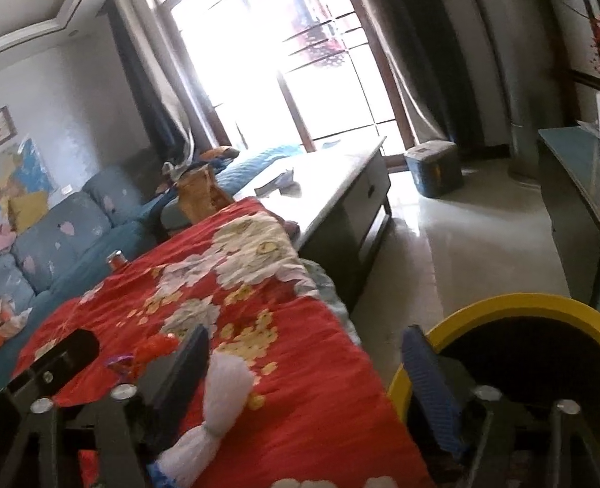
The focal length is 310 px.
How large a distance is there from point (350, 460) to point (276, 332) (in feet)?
0.567

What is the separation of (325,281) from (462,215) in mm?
1168

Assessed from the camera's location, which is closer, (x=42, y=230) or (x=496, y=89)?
(x=496, y=89)

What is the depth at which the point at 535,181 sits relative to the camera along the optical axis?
1.302m

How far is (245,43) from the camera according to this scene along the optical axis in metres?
2.168

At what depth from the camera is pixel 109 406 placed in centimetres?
6.5

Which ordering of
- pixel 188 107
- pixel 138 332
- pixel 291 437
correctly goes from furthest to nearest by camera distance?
pixel 188 107 > pixel 138 332 > pixel 291 437

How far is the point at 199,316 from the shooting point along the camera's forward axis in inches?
16.00

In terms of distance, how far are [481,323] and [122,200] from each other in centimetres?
299.9

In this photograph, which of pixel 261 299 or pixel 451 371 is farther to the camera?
pixel 261 299

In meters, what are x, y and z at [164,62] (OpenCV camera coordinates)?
(-1.248, -1.670, 2.315)

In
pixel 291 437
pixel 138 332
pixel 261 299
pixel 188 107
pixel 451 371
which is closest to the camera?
pixel 451 371

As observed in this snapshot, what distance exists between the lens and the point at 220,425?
218mm

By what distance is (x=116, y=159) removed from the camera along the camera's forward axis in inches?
111.63

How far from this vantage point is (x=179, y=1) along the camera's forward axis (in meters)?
2.031

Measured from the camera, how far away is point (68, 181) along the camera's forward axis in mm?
2410

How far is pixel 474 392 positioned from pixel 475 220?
57.23 inches

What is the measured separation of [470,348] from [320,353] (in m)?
0.185

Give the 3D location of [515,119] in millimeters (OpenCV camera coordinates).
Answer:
(1124, -660, 1245)

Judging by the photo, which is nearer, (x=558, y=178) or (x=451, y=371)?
(x=451, y=371)

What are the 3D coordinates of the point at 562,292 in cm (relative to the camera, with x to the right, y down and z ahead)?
(87.1, 15.6, 74.8)

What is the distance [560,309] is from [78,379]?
68.6cm

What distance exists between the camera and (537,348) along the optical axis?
0.277 meters
